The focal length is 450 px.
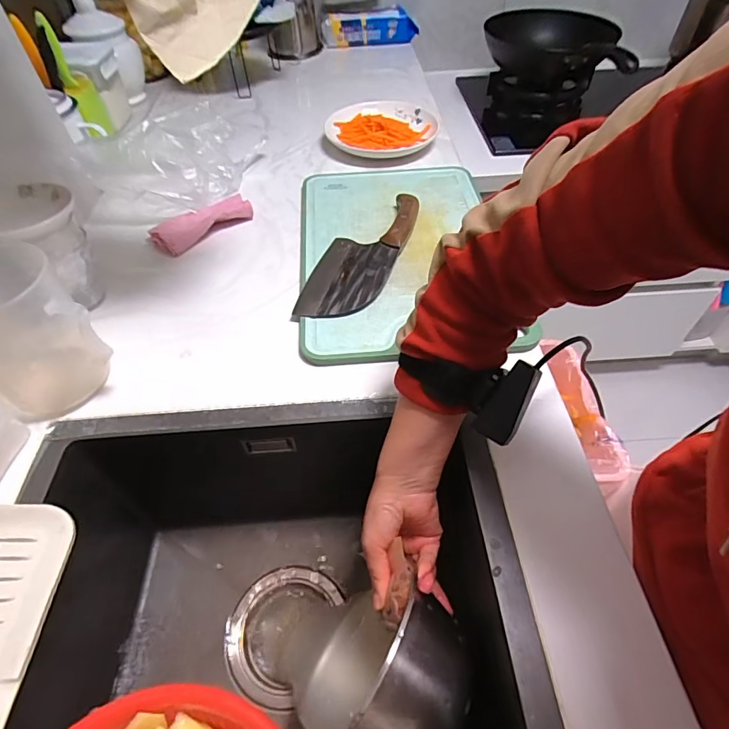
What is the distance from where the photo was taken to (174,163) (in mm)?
640

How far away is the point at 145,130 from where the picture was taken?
62.0 centimetres

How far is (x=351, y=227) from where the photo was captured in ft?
2.176

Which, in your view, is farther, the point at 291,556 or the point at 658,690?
the point at 291,556

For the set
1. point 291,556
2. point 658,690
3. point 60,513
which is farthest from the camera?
point 291,556

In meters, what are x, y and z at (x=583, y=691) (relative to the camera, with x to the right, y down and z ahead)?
(0.149, 0.223, 0.307)

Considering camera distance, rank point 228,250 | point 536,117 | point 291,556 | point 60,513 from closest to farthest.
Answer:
point 60,513 < point 291,556 < point 228,250 < point 536,117

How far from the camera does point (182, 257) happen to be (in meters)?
0.627

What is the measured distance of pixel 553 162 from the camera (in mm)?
276

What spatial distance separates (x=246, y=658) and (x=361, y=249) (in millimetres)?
515

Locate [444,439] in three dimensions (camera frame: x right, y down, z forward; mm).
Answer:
(70, 66, 396)

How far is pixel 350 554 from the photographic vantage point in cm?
57.4

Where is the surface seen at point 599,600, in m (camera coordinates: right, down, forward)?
(0.178, 0.179, 0.342)

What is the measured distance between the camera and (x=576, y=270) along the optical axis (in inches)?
10.50

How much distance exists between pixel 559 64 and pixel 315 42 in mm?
811

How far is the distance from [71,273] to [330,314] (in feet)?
0.968

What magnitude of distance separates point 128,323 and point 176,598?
0.337 metres

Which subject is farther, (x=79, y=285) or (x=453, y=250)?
(x=79, y=285)

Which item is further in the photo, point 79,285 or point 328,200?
point 328,200

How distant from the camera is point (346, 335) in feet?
1.693

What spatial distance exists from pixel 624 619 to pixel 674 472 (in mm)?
141

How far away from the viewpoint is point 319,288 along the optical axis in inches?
22.14

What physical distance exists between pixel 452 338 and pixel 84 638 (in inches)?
19.54
